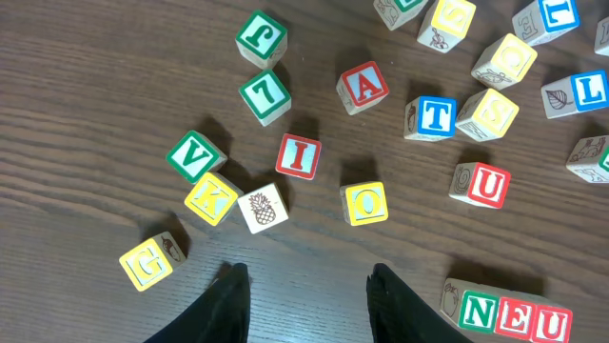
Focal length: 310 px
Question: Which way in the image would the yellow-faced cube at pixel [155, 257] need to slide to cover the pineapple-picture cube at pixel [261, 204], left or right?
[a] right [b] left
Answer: a

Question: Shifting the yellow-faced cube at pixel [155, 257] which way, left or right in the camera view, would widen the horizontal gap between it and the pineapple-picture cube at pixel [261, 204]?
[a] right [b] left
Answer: b

